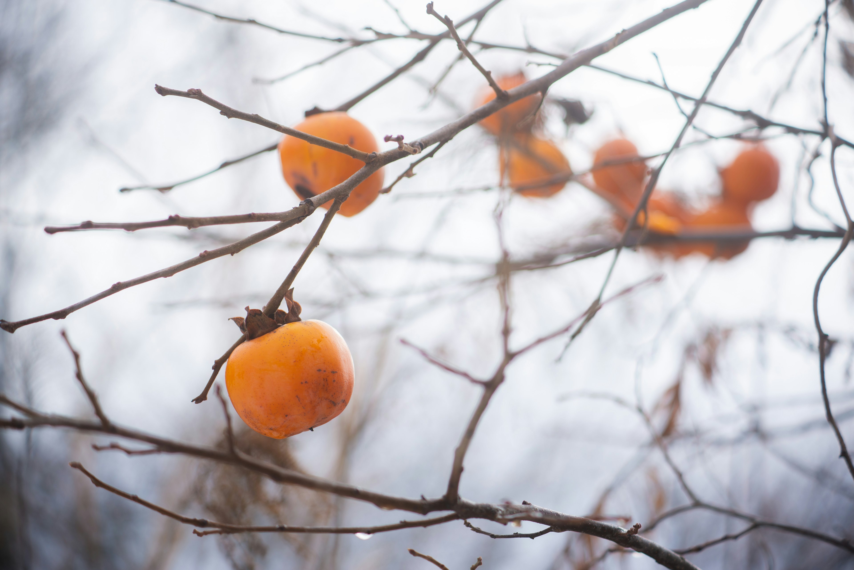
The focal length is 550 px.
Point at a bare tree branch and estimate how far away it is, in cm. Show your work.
Pixel: (174, 222)
Opposite edges: (44, 229), (292, 215)
Span in pixels = √((292 - 44)² + (229 - 215)²) = 248 px
Real span ≈ 10.7 cm
Distance from the camera = focal length × real span / span in pixels = 550 × 10.7 / 248 = 23.7 cm
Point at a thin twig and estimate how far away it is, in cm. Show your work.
Pixel: (256, 530)
Opposite edges: (72, 465), (454, 520)
Span in pixels = √((454 - 72)² + (520 - 465)²) = 386 px
Real span ≈ 21.8 cm
Distance from the camera = focal length × real span / span in pixels = 550 × 21.8 / 386 = 31.1 cm
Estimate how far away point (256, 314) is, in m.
0.32
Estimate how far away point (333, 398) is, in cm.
31.2
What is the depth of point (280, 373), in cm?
29.8
